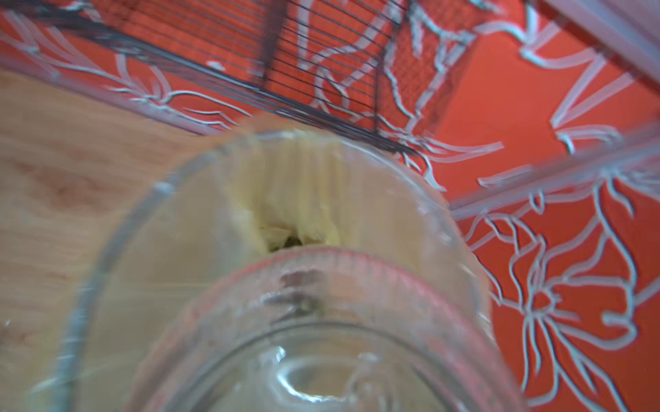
**Question:** So how far away from us is the spot at pixel (393, 222) in this picture?
Options: 338 mm | 127 mm | 207 mm
**Answer:** 207 mm

**Question:** At what distance from the camera does the spot at pixel (448, 147) appear?
Options: 417 mm | 261 mm | 164 mm
**Answer:** 417 mm

**Question:** How far off is the spot at pixel (317, 100) from whoever took this picture?
Options: 226 mm | 368 mm | 139 mm
**Answer:** 368 mm

**Question:** Looking at this photo, what's the depth of the spot at pixel (430, 43)?
Options: 447 mm | 163 mm | 270 mm | 98 mm
**Answer:** 270 mm

